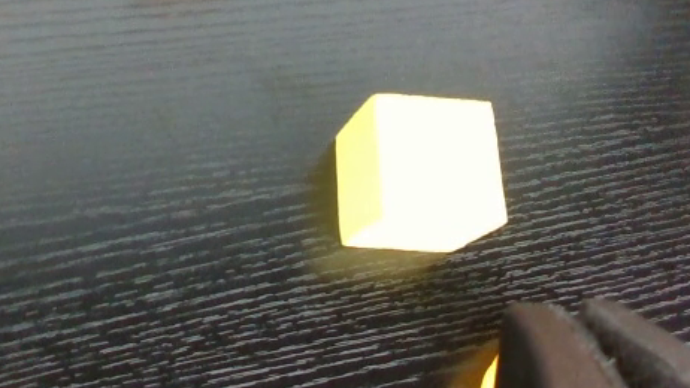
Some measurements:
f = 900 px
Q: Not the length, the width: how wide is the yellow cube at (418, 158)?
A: 0.050 m
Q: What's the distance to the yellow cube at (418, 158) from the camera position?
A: 0.254 m
